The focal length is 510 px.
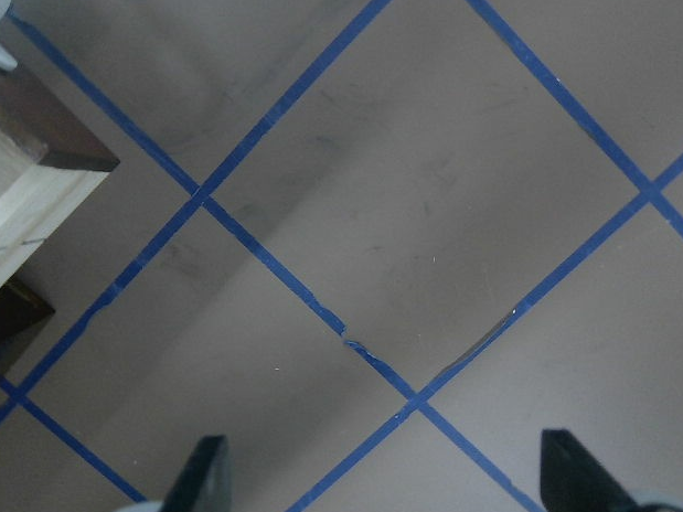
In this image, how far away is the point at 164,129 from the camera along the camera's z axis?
0.385 m

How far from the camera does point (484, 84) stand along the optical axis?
0.365 meters

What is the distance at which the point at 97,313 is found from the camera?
16.45 inches

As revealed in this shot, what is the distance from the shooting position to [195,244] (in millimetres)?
401

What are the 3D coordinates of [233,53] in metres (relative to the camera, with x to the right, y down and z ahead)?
(-0.079, -0.147, 0.371)

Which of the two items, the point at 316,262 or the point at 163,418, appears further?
the point at 163,418

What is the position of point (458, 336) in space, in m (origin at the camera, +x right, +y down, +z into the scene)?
(0.093, 0.064, 0.405)

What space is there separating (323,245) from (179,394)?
176 millimetres

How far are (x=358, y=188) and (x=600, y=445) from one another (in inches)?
11.43

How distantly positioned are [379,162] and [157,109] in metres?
0.170

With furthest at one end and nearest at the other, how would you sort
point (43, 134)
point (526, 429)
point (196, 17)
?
point (526, 429) → point (196, 17) → point (43, 134)

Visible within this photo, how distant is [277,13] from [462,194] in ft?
0.616

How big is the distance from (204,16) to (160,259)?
7.31 inches

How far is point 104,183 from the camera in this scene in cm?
39.5

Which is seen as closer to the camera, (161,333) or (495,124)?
(495,124)

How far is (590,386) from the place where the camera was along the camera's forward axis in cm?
40.7

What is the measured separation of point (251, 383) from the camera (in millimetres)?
423

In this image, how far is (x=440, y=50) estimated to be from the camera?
36.2cm

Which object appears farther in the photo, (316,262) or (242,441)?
(242,441)

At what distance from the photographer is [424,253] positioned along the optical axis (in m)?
0.393

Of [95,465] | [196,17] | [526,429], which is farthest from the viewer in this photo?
[95,465]

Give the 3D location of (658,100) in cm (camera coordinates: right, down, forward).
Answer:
(22.7, -11.1, 36.1)

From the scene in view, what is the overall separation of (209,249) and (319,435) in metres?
0.179
